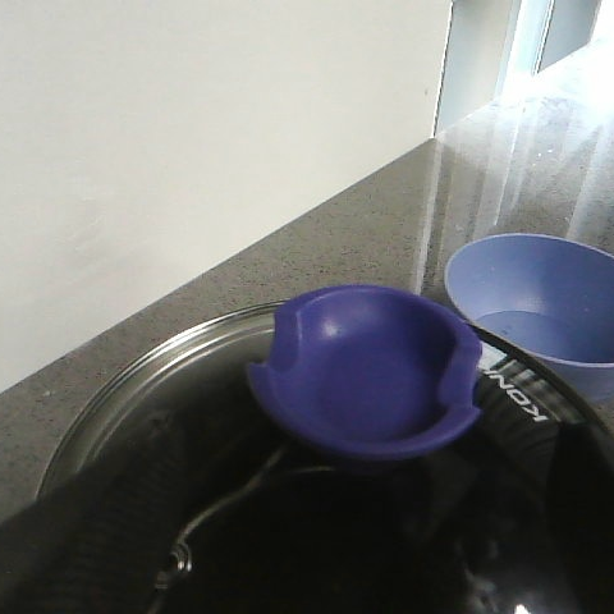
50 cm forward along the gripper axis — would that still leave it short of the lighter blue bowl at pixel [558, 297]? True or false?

False.

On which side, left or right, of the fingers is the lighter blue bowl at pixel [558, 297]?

From what I can see, right.

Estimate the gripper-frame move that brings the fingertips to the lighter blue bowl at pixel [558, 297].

Move 14.6 cm right, 10.8 cm down and 34.7 cm forward.

